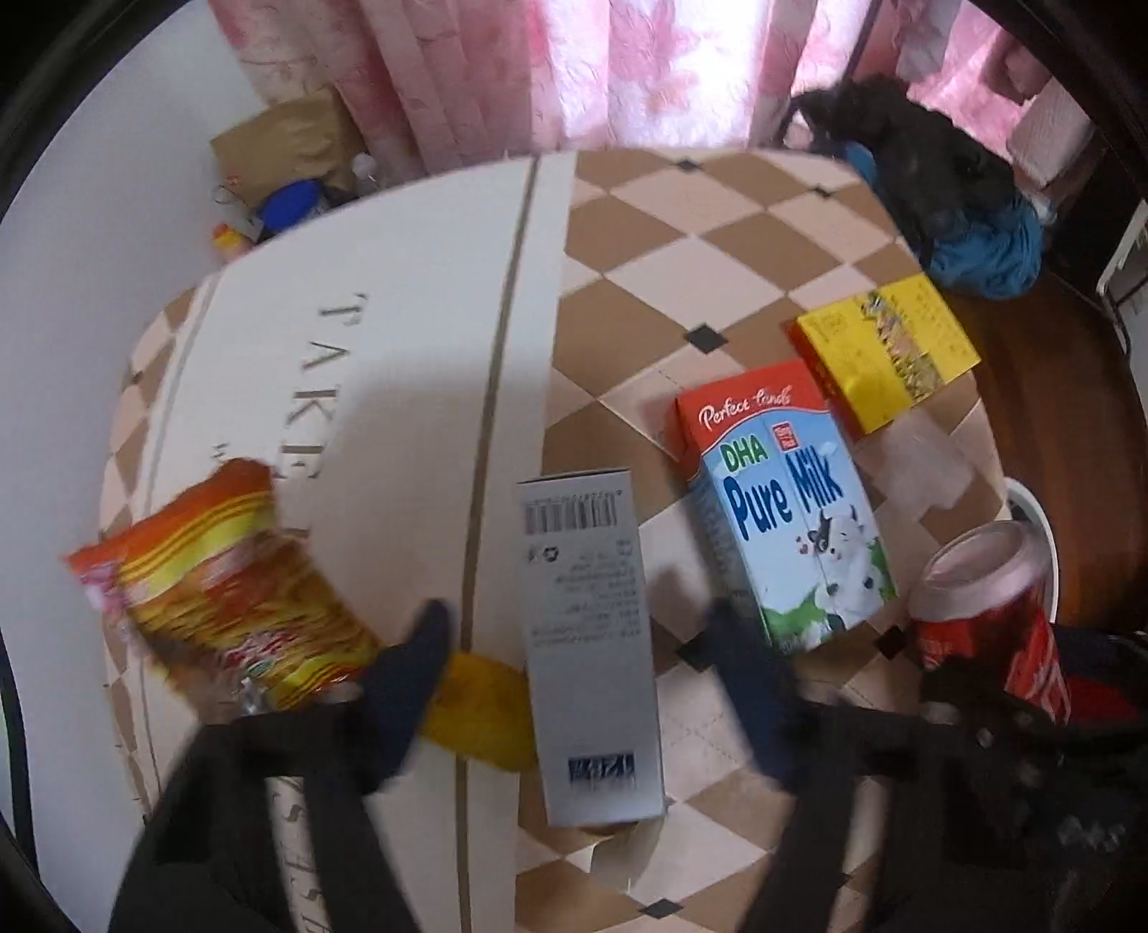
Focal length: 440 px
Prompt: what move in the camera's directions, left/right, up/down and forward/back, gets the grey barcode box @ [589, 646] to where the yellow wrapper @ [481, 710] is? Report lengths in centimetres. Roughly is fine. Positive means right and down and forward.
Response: -3, 3, 1

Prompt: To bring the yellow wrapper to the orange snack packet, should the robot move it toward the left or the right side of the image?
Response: left

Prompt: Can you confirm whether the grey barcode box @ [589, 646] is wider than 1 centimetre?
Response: Yes.

